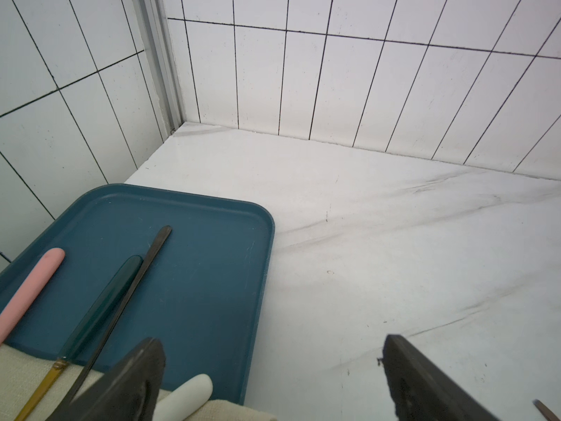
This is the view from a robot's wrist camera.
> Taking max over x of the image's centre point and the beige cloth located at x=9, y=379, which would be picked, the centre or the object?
the centre
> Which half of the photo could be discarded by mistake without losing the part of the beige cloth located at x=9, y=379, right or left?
right
